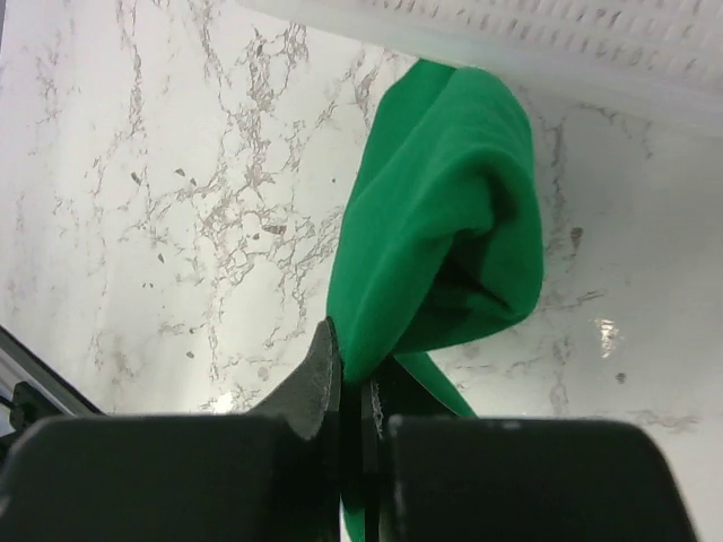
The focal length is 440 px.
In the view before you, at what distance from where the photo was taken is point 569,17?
0.272 meters

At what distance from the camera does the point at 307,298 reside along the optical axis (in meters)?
0.380

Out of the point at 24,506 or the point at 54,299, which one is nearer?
the point at 24,506

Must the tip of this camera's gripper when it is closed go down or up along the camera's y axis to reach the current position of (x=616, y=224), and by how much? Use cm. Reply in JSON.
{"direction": "up", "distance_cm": 5.1}

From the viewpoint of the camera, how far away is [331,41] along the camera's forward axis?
13.73 inches

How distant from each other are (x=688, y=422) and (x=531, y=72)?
0.241m

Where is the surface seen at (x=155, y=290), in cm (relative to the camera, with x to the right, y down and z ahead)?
(-21.5, 2.0, 46.3)

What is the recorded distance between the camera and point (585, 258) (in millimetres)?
284

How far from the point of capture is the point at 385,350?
10.9cm

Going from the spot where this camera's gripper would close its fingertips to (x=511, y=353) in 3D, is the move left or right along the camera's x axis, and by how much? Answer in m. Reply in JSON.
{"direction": "right", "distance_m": 0.108}

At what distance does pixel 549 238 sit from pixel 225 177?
28.3 cm

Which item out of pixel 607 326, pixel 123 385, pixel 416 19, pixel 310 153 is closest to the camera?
pixel 607 326

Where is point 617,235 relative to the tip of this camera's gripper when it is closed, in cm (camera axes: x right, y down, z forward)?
(16.4, -4.4, 12.6)

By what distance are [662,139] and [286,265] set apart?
0.934 ft

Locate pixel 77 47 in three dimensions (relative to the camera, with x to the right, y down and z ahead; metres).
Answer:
(-0.313, -0.248, 0.484)

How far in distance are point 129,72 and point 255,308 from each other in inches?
11.14

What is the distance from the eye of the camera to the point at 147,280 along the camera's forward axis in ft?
1.530

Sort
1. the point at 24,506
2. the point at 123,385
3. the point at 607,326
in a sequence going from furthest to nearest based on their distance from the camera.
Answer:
the point at 123,385 → the point at 607,326 → the point at 24,506

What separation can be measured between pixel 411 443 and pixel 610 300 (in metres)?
0.291

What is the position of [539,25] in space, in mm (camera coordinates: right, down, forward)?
(116, -159, 281)

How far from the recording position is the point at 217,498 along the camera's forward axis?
1.20 inches

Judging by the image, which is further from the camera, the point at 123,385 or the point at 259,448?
the point at 123,385

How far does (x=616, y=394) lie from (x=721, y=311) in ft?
0.254

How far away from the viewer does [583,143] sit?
27.8 cm

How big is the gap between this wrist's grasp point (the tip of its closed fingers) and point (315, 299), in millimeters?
230

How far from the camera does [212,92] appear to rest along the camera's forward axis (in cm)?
40.6

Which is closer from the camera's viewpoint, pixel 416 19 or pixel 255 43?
pixel 416 19
